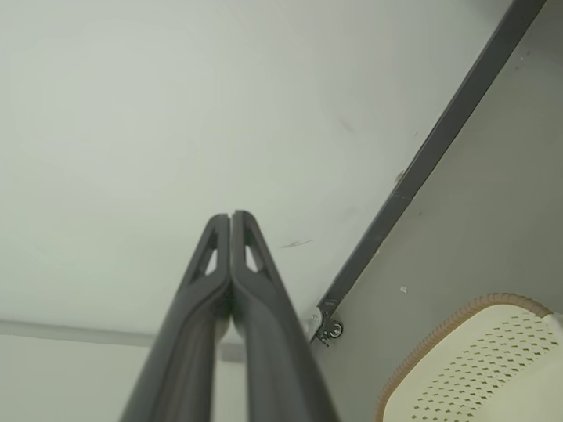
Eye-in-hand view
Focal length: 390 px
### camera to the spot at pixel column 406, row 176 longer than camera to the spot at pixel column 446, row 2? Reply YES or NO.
YES

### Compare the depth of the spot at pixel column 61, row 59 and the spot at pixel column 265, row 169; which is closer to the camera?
The spot at pixel column 61, row 59

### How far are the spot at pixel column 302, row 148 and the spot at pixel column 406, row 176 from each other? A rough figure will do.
19 cm

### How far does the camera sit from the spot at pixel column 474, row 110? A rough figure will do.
63 cm

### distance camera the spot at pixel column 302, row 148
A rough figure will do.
62 cm

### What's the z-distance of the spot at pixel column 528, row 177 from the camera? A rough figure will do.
54 cm

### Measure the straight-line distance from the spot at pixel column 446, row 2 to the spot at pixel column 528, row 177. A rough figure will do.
24 cm

